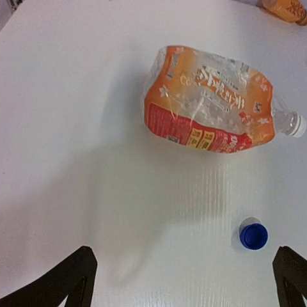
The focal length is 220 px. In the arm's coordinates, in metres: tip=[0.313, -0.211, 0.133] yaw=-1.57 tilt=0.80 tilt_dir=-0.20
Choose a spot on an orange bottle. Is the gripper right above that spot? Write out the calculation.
Orange bottle: pixel (205, 109)
Going straight down, the gripper lands at: (159, 242)
Offset right in the image ≈ 0.036 m
Offset up in the image ≈ 0.130 m
Image right, in the arm's axes = (cos(yaw), sin(yaw)) = (cos(-1.57), sin(-1.57)) = (0.001, -1.000)
Image up, in the arm's axes = (-sin(yaw), cos(yaw)) = (1.000, 0.001)
Move = offset right · image right + offset up · image up = 0.036 · (0.001, -1.000) + 0.130 · (1.000, 0.001) = (0.130, -0.036) m
Goal = tip + move = (0.313, -0.211) + (0.130, -0.036) = (0.443, -0.247) m
Length of the move = √(0.130² + (-0.036)²) = 0.135 m
Lined up (within 0.02 m)? 0.135 ≥ 0.02, so no
